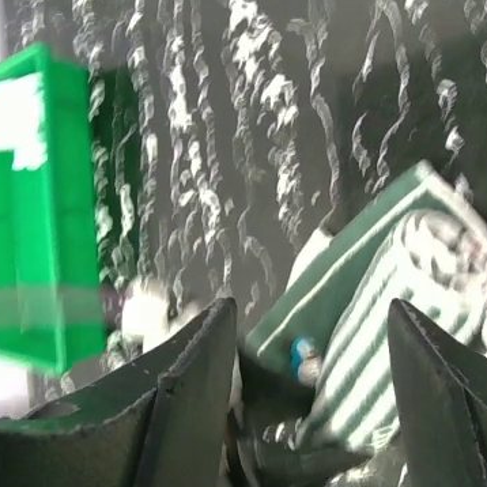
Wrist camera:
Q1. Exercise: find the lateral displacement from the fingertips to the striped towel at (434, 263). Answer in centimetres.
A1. 7.6 centimetres to the right

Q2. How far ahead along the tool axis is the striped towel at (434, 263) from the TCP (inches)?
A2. 4.9 inches

